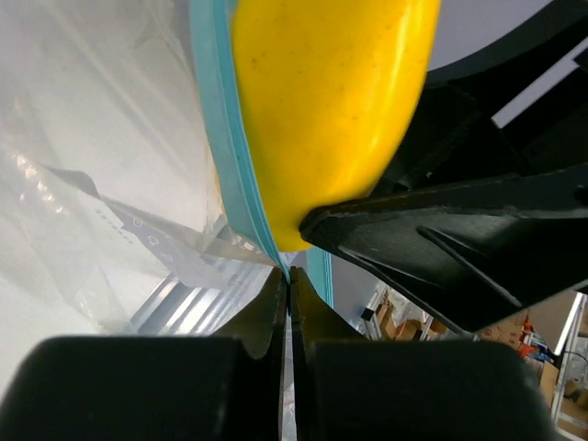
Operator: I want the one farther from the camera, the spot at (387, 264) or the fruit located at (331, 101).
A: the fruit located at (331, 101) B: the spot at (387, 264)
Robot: B
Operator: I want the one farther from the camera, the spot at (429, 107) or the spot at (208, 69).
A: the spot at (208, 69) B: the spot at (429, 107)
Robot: B
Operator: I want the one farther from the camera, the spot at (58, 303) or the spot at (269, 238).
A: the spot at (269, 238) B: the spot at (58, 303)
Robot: B
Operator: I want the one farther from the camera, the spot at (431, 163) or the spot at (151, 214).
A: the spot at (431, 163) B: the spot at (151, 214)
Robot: B
